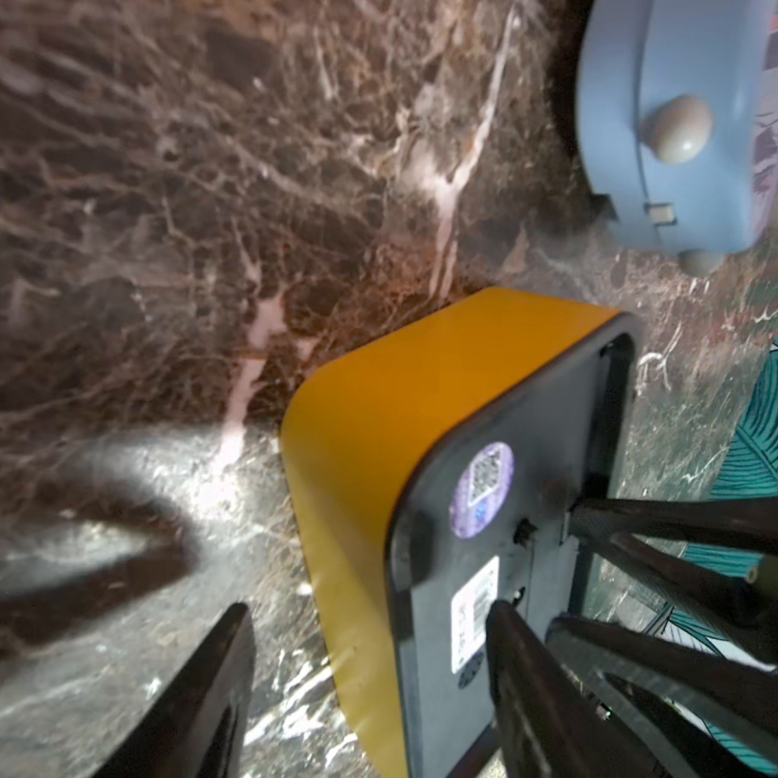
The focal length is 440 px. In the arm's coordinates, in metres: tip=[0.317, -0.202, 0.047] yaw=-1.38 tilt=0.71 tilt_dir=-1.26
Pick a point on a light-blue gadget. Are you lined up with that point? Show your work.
Light-blue gadget: pixel (695, 71)
Going straight down, the gripper lands at: (366, 624)
Offset right in the picture: about 0.088 m
Offset up in the picture: about 0.105 m
Picture right, in the arm's axes = (cos(yaw), sin(yaw)) = (cos(-1.38), sin(-1.38)) = (0.190, -0.982)
Picture up, in the arm's axes = (-sin(yaw), cos(yaw)) = (0.982, 0.190)
Move = offset right * picture right + offset up * picture up = 0.088 * (0.190, -0.982) + 0.105 * (0.982, 0.190) = (0.120, -0.066) m
Goal = tip + move = (0.317, -0.202) + (0.120, -0.066) = (0.437, -0.268) m
Distance to move = sqrt(0.120^2 + (-0.066)^2) = 0.137 m
Lined up (within 0.02 m)? 0.137 >= 0.02, so no
